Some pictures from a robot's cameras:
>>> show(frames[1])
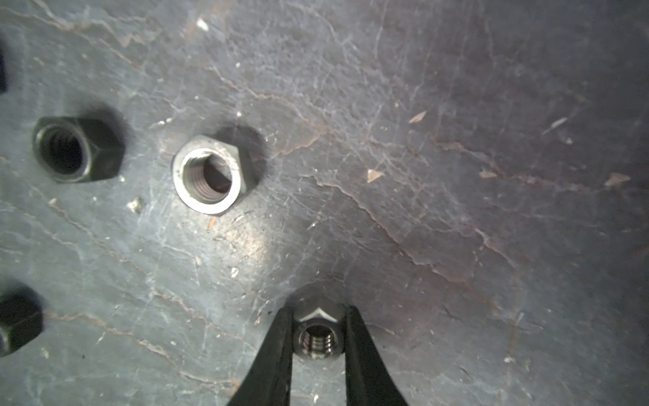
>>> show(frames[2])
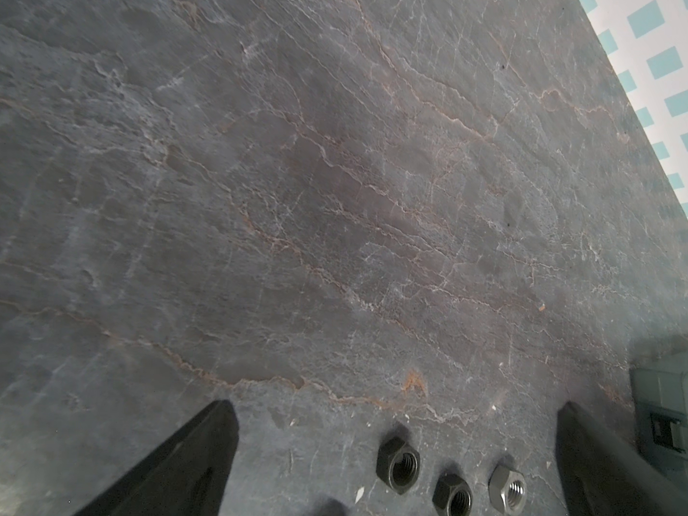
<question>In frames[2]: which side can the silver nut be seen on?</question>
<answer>right</answer>
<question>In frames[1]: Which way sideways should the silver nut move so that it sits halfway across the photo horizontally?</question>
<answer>right</answer>
